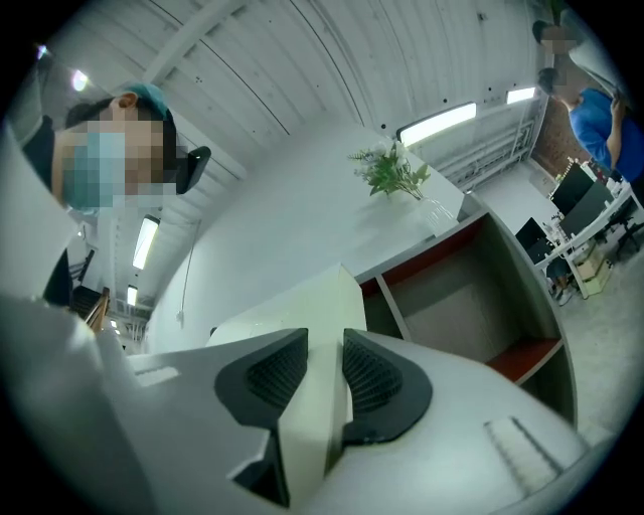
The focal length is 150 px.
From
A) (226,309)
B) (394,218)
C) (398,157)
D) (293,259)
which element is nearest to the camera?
(398,157)

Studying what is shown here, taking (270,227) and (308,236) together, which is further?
(270,227)

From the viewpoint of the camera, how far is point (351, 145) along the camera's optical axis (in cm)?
68.8

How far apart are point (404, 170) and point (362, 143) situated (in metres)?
0.48

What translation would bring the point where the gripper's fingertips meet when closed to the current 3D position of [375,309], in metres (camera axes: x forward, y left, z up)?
(0.256, -0.132, -0.087)

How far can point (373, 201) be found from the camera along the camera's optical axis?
19.21 inches

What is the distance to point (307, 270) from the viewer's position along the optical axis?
514 millimetres

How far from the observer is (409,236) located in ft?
1.27

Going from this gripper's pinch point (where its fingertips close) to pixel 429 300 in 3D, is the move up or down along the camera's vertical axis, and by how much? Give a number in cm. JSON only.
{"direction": "down", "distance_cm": 5.5}

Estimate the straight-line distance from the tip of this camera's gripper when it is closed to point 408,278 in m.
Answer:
0.32

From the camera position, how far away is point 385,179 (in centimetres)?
34.0

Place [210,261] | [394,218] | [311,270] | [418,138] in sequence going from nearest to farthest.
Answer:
[394,218], [311,270], [210,261], [418,138]

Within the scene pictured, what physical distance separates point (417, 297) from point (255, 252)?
2.300 ft

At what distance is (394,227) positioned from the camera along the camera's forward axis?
41.7cm

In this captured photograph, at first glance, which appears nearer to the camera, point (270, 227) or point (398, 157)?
point (398, 157)

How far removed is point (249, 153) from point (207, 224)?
0.87 m

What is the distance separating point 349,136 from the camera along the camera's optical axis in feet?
2.41

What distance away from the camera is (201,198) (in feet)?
4.70

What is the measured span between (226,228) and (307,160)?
2.523 ft

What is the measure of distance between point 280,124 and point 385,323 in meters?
1.72

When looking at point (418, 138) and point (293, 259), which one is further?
point (418, 138)

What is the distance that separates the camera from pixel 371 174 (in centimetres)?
37.2

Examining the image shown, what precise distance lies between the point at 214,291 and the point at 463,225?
1.13 metres

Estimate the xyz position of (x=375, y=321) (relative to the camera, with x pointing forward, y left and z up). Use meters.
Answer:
(0.351, -0.123, -0.168)

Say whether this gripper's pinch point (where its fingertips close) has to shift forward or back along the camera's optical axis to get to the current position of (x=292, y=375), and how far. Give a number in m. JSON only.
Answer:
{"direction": "back", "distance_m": 0.019}

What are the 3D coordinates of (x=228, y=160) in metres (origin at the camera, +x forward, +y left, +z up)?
(1.098, 0.880, 0.848)

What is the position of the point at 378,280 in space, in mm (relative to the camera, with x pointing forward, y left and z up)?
(260, -93, -46)
